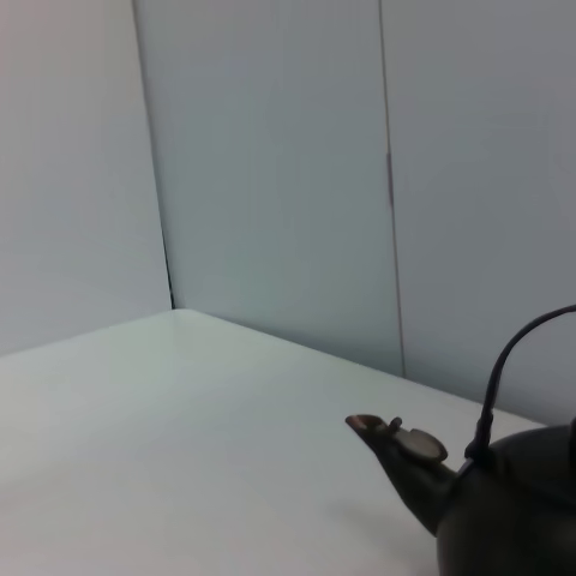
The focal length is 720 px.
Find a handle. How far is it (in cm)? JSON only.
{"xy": [477, 450], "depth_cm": 33.3}
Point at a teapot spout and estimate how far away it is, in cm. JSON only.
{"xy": [409, 461], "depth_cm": 35.0}
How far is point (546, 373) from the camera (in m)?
0.566
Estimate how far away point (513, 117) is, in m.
0.532
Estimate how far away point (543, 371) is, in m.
0.567
